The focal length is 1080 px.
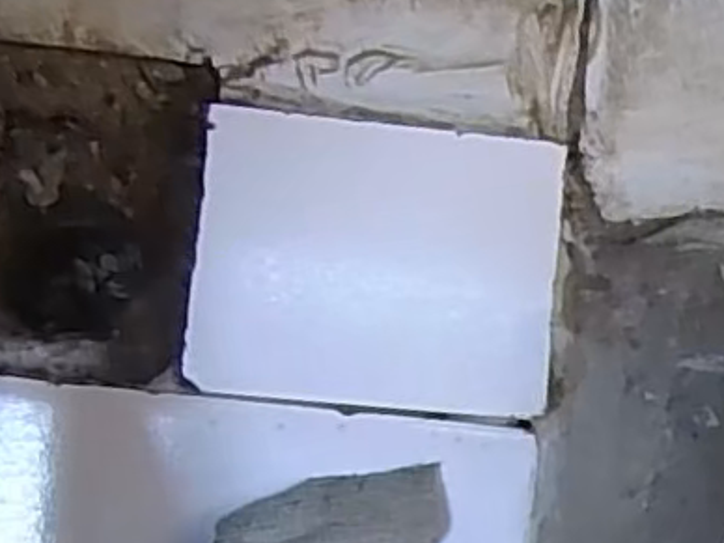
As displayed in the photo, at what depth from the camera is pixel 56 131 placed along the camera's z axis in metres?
0.40

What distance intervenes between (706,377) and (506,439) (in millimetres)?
71

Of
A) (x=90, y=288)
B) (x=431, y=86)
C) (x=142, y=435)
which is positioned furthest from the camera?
(x=90, y=288)

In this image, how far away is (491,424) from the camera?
35.0 cm

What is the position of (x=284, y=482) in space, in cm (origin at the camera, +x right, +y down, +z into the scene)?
(-2.4, 6.7, 34.2)

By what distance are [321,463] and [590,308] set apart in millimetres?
102

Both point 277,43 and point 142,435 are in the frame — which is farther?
point 277,43

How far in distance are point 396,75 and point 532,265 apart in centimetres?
8.4

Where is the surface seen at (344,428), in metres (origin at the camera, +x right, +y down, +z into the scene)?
(-0.005, 0.051, 0.347)

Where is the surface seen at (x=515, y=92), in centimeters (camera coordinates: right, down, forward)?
(5.5, -6.3, 38.2)

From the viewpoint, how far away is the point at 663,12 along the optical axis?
0.38 meters

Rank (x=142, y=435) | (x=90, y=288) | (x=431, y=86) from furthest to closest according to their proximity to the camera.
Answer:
(x=90, y=288)
(x=431, y=86)
(x=142, y=435)

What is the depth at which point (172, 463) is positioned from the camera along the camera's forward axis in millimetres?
343

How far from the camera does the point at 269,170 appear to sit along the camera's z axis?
35.6cm

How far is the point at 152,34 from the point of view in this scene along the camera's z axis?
381 millimetres

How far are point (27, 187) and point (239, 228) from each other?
0.309ft

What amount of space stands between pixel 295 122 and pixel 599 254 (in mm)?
110

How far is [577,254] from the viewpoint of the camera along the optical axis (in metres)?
0.36

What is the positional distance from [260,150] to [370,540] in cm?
12.9

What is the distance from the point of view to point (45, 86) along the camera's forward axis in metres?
0.39

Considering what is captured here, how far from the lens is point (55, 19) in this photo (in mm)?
380

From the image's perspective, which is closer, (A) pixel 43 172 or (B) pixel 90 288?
(A) pixel 43 172

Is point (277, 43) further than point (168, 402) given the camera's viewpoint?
Yes
